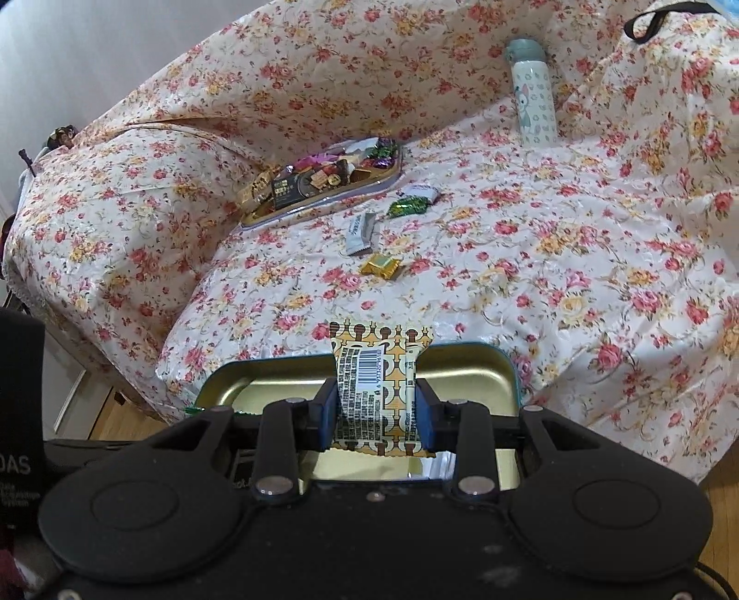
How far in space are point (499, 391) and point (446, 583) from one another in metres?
0.245

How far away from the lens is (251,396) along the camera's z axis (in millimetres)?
348

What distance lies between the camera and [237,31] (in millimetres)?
461

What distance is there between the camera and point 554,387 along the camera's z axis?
248 millimetres

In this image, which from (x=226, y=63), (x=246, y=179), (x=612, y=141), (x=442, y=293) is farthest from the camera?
(x=246, y=179)

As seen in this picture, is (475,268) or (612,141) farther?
(612,141)

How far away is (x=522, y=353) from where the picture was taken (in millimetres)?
264

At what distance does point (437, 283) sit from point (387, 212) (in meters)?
0.170

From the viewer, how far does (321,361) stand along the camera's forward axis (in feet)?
1.048

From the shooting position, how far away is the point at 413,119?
1.995 ft

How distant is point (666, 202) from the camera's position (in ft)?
0.861

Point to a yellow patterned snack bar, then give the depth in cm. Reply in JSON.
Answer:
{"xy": [377, 369], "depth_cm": 14.1}

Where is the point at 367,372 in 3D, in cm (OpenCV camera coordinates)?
(-0.4, 2.9, 14.0)

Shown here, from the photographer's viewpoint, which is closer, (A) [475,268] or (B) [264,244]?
(A) [475,268]

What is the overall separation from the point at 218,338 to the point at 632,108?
0.656 metres

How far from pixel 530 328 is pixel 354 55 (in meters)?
0.528

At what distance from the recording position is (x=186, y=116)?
22.37 inches

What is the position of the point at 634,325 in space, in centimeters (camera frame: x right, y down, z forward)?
(21.7, 1.9, 23.3)
